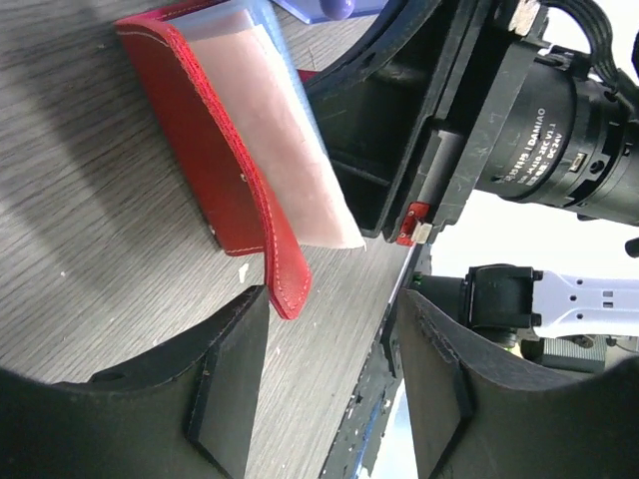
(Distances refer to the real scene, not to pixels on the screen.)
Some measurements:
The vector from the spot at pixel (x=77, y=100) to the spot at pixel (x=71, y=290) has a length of 6.3 centimeters.
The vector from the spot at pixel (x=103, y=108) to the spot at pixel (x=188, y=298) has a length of 8.5 centimeters.
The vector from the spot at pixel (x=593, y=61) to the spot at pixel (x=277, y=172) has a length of 12.4 centimeters.
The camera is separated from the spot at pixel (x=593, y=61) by 15.5 centimeters.
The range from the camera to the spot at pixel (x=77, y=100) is 14.4 centimeters.
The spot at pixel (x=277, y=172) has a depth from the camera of 14.9 centimeters.
